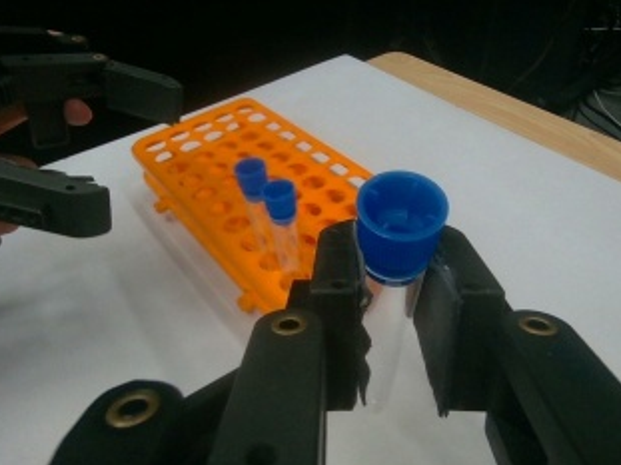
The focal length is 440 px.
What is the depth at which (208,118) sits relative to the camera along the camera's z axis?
41.0 cm

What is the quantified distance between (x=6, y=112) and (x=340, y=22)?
1349 millimetres

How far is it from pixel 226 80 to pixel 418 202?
121.4cm

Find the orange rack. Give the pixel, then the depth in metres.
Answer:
(212, 156), 0.367 metres

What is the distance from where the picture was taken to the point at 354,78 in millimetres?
545

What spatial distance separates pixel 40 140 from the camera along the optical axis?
0.793 ft

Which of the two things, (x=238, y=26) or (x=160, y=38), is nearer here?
(x=160, y=38)

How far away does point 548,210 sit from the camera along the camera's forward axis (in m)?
0.346

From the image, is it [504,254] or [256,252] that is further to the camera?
[504,254]

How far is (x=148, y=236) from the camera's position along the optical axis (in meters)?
0.368

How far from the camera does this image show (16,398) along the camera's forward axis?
10.88 inches

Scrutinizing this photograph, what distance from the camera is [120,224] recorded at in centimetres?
38.3

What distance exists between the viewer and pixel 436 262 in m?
0.078

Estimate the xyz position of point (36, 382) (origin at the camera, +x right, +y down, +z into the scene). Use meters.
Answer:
(-0.170, 0.094, 0.283)

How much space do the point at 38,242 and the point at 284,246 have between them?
25.8cm

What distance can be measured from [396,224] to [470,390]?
3.3 centimetres

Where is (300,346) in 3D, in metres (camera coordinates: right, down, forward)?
(-0.001, 0.016, 0.063)

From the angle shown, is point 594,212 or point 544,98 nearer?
point 594,212
